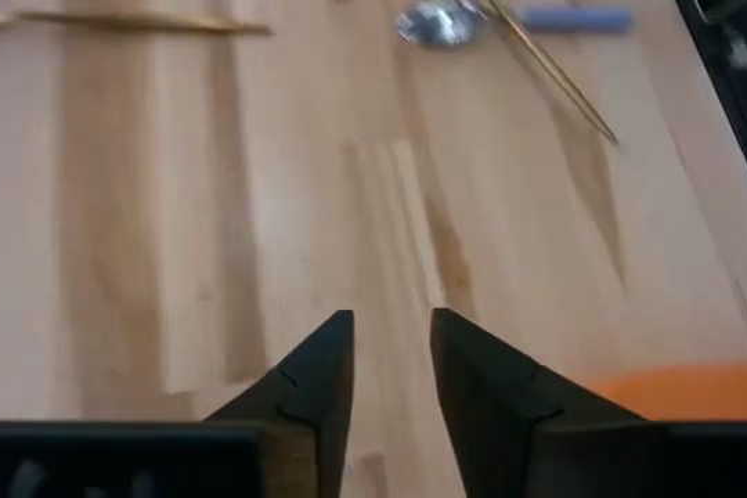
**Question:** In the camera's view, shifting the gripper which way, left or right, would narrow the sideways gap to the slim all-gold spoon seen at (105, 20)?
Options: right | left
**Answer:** left

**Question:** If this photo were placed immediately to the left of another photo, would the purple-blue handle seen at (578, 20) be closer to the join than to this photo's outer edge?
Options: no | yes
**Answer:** yes

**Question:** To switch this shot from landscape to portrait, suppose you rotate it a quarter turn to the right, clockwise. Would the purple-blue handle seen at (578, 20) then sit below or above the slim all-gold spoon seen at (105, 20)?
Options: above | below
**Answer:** below

